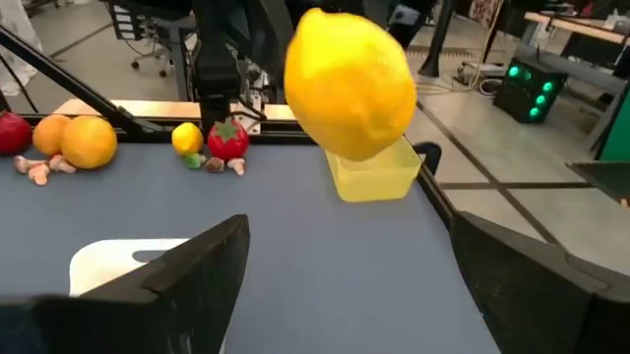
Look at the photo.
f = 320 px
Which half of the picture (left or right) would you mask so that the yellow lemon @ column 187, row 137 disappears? left
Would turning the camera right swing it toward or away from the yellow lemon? away from
